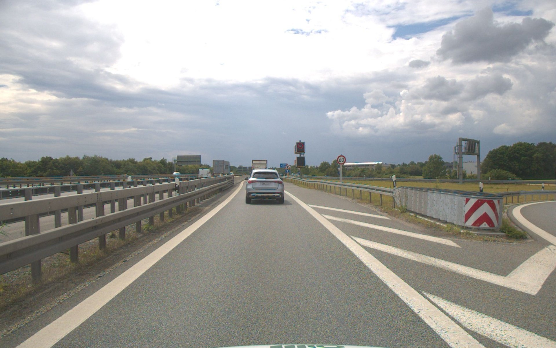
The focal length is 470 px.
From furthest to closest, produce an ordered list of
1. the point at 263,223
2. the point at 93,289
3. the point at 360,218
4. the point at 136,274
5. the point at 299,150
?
the point at 299,150 → the point at 360,218 → the point at 263,223 → the point at 136,274 → the point at 93,289

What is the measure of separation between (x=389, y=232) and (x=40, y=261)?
864 centimetres

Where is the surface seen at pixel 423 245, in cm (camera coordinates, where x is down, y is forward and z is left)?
(152, 1008, -304)

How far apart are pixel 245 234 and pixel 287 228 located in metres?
1.52

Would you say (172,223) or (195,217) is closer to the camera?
(172,223)

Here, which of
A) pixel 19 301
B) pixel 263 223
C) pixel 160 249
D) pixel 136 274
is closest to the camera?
pixel 19 301

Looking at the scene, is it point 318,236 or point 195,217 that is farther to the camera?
point 195,217

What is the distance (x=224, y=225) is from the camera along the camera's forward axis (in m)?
13.6

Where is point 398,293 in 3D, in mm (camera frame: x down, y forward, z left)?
(1486, 5984, -1487)

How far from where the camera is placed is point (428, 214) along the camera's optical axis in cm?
1554

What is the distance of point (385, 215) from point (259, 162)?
49.9m

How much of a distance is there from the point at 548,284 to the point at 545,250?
141 inches

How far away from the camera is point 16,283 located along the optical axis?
6542 mm

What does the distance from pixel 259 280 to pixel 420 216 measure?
423 inches

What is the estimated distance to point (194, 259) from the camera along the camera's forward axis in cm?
837

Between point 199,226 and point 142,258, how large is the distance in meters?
5.31

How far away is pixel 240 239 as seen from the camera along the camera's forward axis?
10.9m

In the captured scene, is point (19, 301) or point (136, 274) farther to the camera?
point (136, 274)

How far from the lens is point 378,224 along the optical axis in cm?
1416

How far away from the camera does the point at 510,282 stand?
7004 millimetres

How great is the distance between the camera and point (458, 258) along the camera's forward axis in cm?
853

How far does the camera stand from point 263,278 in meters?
6.74

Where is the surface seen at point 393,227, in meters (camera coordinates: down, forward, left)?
(1.53, 13.29, -3.15)
